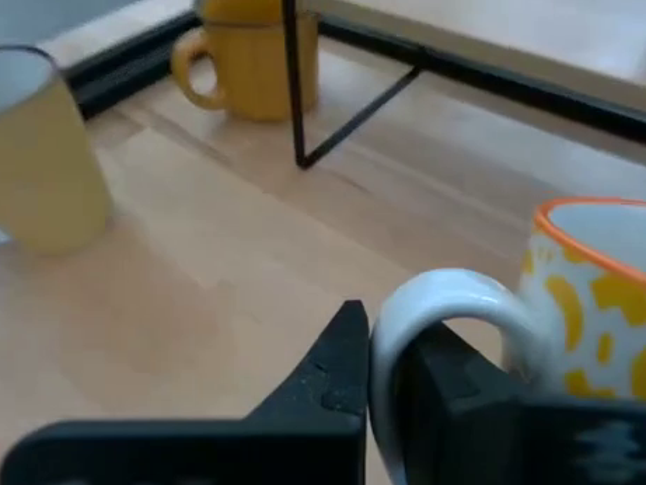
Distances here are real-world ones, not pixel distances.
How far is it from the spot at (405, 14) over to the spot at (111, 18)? It's about 49.8 centimetres.
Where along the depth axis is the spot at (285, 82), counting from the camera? 40.5 centimetres from the camera.
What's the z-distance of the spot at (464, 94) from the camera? Approximately 45.5 centimetres.
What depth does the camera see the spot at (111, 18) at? Estimated at 58.7 centimetres.
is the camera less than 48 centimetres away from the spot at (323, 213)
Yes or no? yes
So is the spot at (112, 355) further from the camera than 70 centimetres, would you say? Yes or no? no
